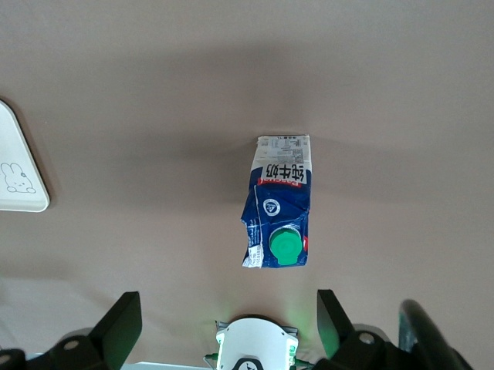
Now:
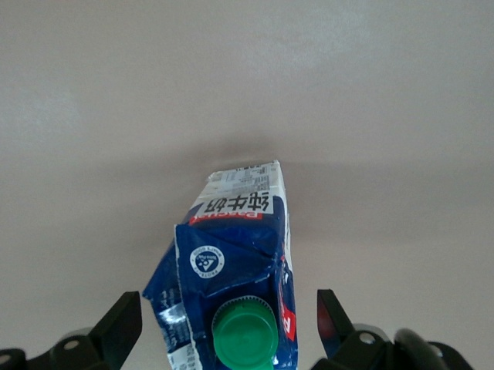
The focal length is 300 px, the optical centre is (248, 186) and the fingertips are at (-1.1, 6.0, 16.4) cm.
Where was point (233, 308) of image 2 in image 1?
[282, 232]
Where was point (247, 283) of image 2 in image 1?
[290, 221]
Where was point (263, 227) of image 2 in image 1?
[301, 193]
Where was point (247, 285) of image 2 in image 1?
[290, 222]
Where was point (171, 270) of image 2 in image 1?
[254, 209]
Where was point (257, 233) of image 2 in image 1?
[298, 196]
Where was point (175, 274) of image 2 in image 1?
[256, 211]
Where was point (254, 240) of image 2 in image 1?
[296, 199]
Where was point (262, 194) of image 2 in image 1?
[299, 167]
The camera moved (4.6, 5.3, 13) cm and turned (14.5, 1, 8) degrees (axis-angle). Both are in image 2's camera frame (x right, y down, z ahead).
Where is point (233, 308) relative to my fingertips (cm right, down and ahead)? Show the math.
Match in image 1: (282, 232)
Lens distortion: small
With the camera's turn undone = (282, 232) rotated by (-14.5, -1, -8) degrees = (291, 309)
Shift in x = 291 - 233 = 58 px
Pixels from centre = 291 - 248 = 43 px
Depth = (focal length * move right - pixels from centre * move ahead) / shift = (300 * 4.6 - 43 * 13) / 58 = (1380 - 559) / 58 = 821 / 58 = 14.2 cm
Right of the camera = (x - centre x) * depth / focal length = (233 - 248) * 14.2 / 300 = -0.7 cm
Down from the camera = (y - centre y) * depth / focal length = (308 - 186) * 14.2 / 300 = 5.8 cm
From the fingertips = (right, down, depth) - fingertips = (-0.7, 5.8, 14.2) - (-1.1, 6.0, 16.4) = (0.4, -0.2, -2.2) cm
If I closed now, would that point be between the fingertips? yes
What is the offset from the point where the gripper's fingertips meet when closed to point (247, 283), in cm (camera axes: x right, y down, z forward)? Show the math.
Match in image 1: (290, 221)
Lens distortion: small
With the camera's turn undone = (290, 221) rotated by (-14.5, -1, -8) degrees = (297, 295)
Shift in x = 297 - 247 = 50 px
Pixels from centre = 297 - 248 = 49 px
Depth = (focal length * move right - pixels from centre * move ahead) / shift = (300 * 4.6 - 49 * 13) / 50 = (1380 - 637) / 50 = 743 / 50 = 14.9 cm
Right of the camera = (x - centre x) * depth / focal length = (247 - 248) * 14.9 / 300 = 0.0 cm
Down from the camera = (y - centre y) * depth / focal length = (283 - 186) * 14.9 / 300 = 4.8 cm
From the fingertips = (right, down, depth) - fingertips = (0.0, 4.8, 14.9) - (-1.1, 6.0, 16.4) = (1.1, -1.2, -1.5) cm
If I closed now, would that point be between the fingertips? maybe
